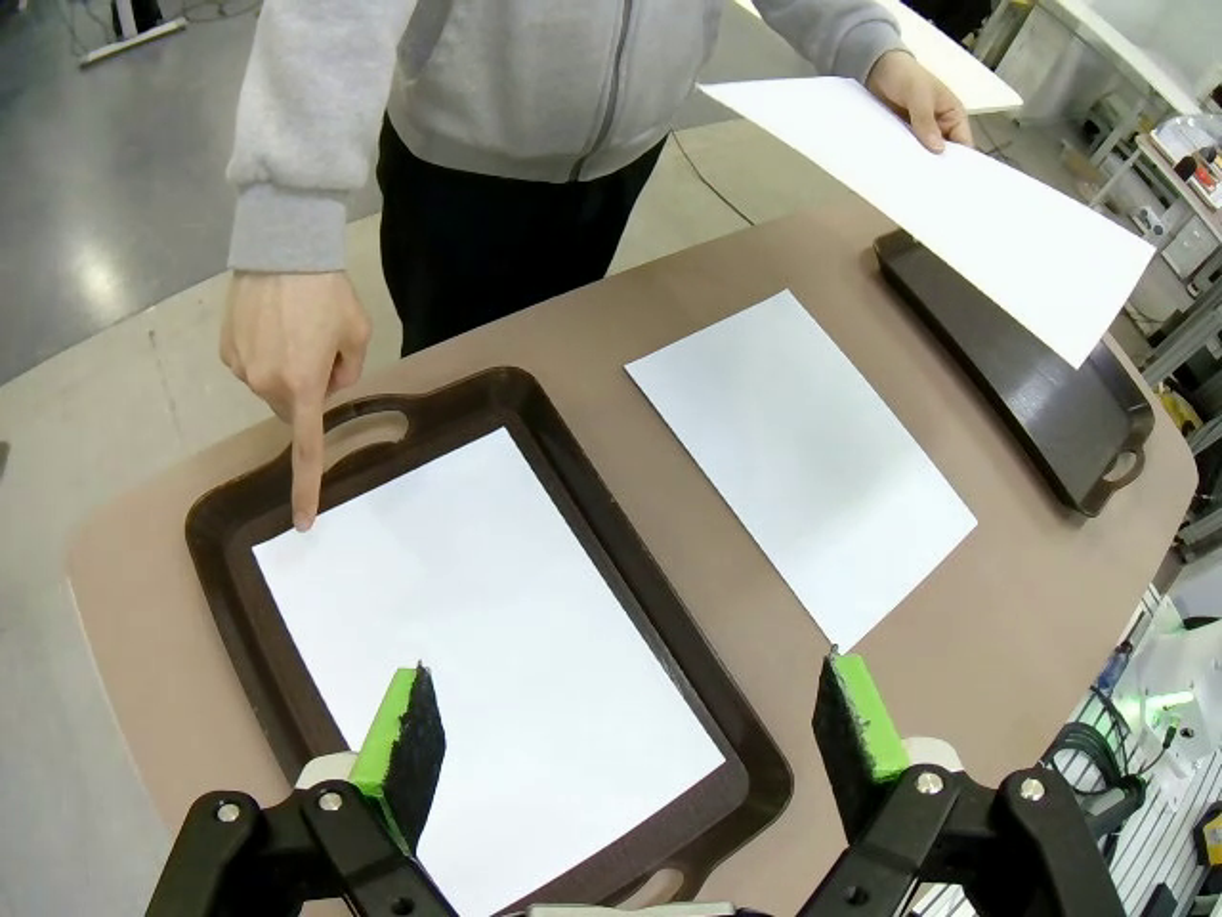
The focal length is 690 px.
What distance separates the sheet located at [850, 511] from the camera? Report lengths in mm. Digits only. 567
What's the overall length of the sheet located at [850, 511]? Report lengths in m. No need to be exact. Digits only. 0.29
